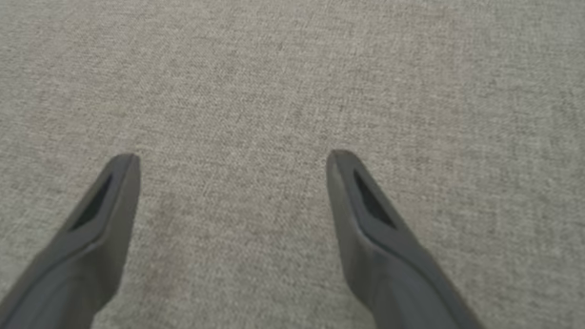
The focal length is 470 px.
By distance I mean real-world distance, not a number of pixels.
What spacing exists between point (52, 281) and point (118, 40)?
12.4cm

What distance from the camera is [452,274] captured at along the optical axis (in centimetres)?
10.4

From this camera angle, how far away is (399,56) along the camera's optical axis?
0.499 ft

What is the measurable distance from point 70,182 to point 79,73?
0.052m

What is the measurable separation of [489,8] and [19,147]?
166 millimetres

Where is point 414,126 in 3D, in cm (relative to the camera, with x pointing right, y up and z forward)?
(3.3, 1.1, 13.1)

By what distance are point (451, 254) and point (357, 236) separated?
30mm

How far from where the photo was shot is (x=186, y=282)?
10.7cm

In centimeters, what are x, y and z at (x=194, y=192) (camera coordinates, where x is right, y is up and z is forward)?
(-2.6, -0.7, 12.2)

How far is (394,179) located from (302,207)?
2.4 cm

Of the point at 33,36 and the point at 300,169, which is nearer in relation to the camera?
the point at 300,169

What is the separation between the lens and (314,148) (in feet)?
0.423

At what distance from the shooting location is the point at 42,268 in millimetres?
74

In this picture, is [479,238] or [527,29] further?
[527,29]

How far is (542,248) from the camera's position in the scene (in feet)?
0.350

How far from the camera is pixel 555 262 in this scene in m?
0.104

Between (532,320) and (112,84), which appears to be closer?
(532,320)

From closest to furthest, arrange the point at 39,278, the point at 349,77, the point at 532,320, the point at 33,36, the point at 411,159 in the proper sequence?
the point at 39,278, the point at 532,320, the point at 411,159, the point at 349,77, the point at 33,36

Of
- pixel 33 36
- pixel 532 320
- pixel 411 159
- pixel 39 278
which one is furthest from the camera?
pixel 33 36

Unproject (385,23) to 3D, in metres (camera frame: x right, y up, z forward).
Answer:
(0.033, 0.050, 0.166)

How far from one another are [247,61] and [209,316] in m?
0.087

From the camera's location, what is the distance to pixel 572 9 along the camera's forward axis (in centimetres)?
16.5

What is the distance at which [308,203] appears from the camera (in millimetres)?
118
